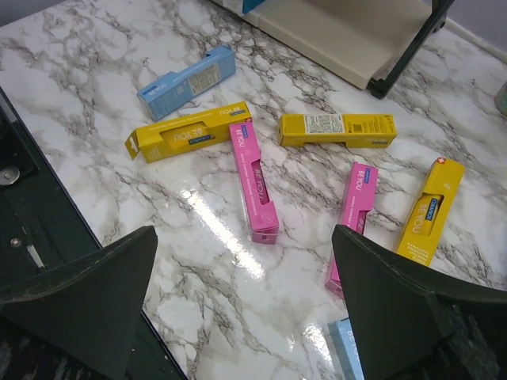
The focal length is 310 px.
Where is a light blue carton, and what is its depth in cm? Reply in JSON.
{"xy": [175, 89], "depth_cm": 46.1}
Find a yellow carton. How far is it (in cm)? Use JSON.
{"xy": [161, 140], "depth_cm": 41.5}
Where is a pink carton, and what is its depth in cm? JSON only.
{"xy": [261, 211], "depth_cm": 37.0}
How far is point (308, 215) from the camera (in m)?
0.409
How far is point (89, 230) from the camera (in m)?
0.396
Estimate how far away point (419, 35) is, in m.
0.456
